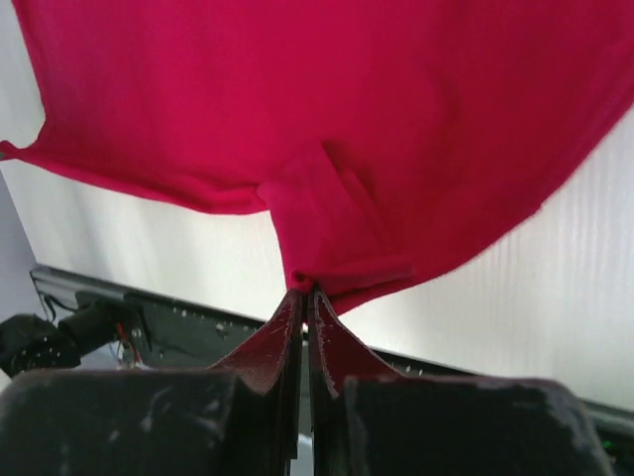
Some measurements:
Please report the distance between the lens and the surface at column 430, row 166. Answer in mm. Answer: 235
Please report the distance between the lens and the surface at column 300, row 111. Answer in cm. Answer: 27.0
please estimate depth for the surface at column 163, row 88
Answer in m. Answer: 0.331
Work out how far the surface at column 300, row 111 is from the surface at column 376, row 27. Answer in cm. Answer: 7.5
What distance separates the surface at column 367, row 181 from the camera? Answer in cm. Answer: 25.8
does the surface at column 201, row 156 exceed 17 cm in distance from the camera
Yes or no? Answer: Yes
